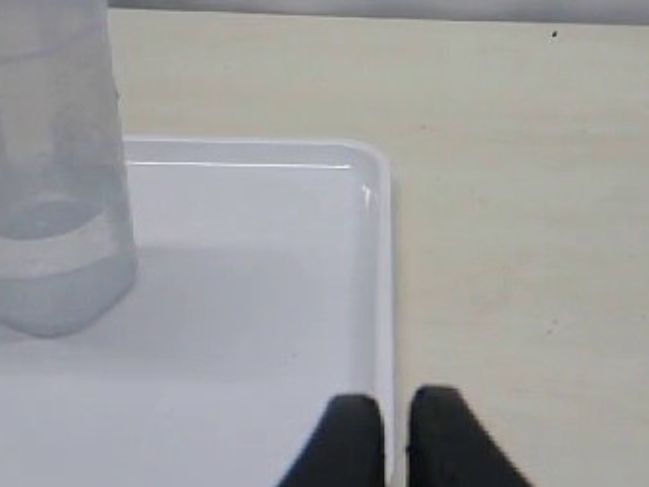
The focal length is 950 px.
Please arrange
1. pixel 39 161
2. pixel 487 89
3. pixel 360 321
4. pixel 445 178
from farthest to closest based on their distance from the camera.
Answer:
1. pixel 487 89
2. pixel 445 178
3. pixel 360 321
4. pixel 39 161

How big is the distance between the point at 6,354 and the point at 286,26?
0.358 metres

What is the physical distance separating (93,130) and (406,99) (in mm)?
268

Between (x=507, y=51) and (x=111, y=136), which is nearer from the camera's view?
(x=111, y=136)

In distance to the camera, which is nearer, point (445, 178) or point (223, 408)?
point (223, 408)

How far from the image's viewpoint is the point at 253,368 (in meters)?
0.393

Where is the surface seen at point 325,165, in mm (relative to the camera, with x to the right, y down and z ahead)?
(1, -43, 520)

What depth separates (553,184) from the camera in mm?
505

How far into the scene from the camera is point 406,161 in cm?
52.6

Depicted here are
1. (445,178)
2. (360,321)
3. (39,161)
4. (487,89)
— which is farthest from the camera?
(487,89)

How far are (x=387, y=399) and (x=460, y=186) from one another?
6.74 inches

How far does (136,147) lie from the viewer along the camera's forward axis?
1.732 ft

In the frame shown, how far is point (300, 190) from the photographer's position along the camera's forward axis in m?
0.503

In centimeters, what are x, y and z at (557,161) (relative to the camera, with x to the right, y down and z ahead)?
(13.0, -4.6, 52.6)

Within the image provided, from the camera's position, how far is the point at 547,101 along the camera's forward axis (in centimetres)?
58.4

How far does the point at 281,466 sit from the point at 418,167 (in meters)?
0.220

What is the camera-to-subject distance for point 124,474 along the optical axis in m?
0.350

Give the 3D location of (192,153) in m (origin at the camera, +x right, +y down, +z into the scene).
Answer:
(-0.073, -0.049, 0.526)

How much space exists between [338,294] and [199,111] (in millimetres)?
195

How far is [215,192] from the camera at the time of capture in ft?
1.647

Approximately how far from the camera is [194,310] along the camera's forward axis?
42.4 cm

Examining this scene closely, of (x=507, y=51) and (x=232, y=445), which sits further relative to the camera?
(x=507, y=51)

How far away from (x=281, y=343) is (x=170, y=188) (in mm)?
136
